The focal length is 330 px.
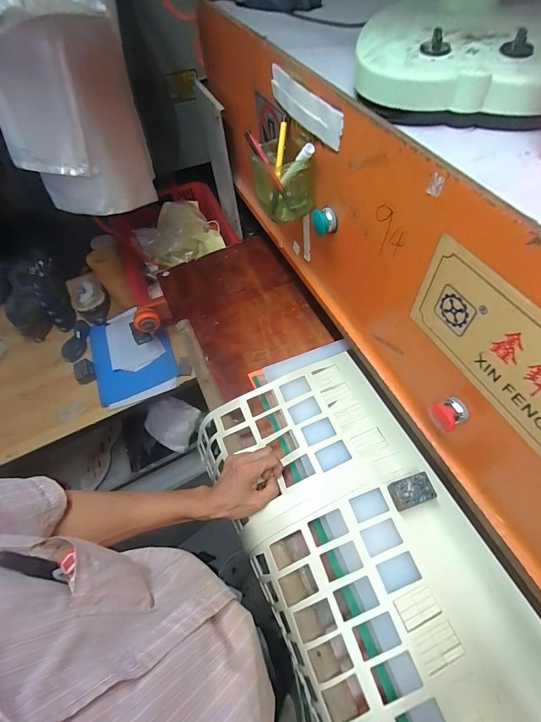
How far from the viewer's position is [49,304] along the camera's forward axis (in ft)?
3.33

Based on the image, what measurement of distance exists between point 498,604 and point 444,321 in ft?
1.30

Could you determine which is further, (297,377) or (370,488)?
(297,377)

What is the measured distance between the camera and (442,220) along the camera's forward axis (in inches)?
11.78

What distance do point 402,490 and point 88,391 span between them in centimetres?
87.2

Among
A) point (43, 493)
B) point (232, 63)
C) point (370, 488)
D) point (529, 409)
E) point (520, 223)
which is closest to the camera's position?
point (520, 223)

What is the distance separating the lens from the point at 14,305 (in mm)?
1027

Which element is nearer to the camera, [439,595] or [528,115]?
[528,115]

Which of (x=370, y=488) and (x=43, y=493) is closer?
(x=43, y=493)

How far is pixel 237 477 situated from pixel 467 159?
1.591 ft

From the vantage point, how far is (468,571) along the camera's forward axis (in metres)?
0.44

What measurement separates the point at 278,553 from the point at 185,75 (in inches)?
55.43

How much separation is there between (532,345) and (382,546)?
13.75 inches

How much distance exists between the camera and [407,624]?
0.41 m

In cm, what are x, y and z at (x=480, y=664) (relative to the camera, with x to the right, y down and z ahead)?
(26.2, 37.7, 38.0)

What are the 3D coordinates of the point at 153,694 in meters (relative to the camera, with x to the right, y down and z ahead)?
(-0.078, 0.227, 0.221)

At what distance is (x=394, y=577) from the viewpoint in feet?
1.43

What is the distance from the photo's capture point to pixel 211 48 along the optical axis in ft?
2.16

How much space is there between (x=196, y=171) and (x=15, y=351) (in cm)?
94.4

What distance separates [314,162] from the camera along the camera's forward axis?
0.46 metres

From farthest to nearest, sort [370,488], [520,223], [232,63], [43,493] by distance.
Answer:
[232,63], [370,488], [43,493], [520,223]

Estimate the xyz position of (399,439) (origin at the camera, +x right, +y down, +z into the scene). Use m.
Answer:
(0.224, 0.136, 0.543)

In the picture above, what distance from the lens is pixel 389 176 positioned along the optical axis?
0.34m
